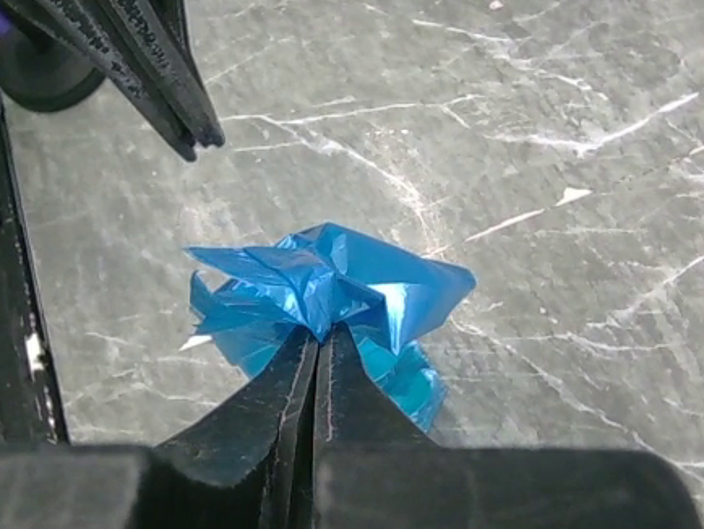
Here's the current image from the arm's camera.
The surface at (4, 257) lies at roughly 21 inches from the camera.
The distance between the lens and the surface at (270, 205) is 20 inches.
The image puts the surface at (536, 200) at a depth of 19 inches.
